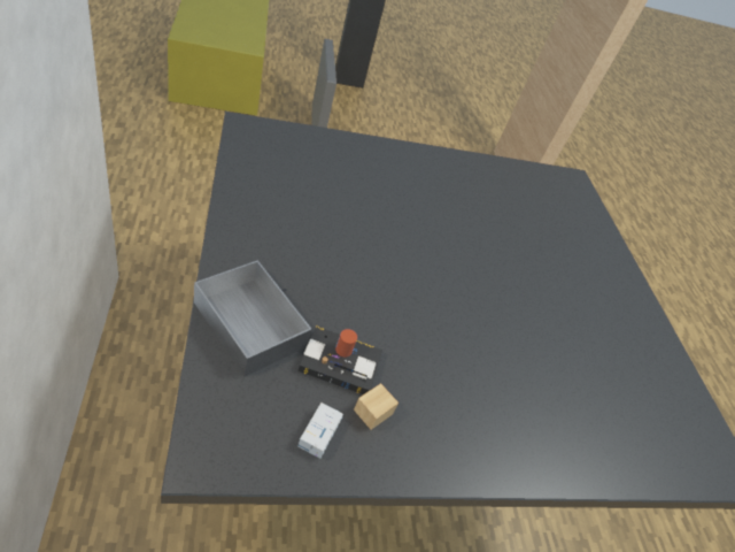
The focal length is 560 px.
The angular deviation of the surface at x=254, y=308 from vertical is 90°.
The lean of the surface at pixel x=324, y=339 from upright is 89°.
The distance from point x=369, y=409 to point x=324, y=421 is 66 mm.
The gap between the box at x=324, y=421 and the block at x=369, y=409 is 30 mm.
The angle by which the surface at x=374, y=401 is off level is 0°.
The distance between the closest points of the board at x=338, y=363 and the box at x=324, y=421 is 52 mm.
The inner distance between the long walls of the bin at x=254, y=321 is 107 mm.
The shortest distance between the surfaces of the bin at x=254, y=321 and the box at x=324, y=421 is 102 mm.
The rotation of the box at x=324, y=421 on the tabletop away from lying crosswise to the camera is 67°.
